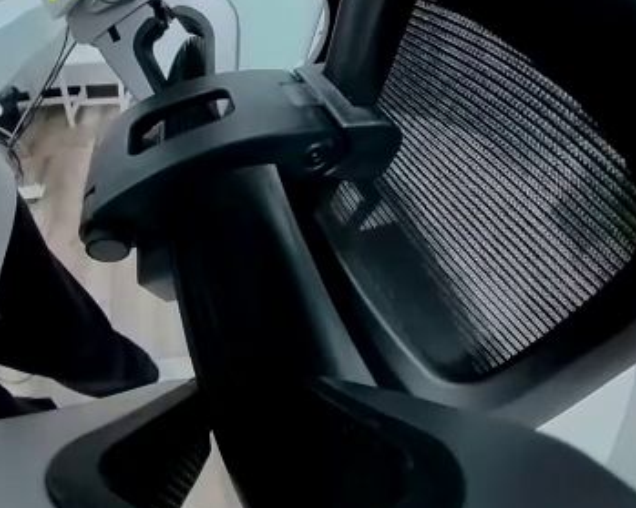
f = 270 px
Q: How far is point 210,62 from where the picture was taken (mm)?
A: 162
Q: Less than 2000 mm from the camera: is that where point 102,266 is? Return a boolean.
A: True
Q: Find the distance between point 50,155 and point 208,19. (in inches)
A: 57.9
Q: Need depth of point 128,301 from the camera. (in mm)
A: 790
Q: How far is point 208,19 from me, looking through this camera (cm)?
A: 14.3
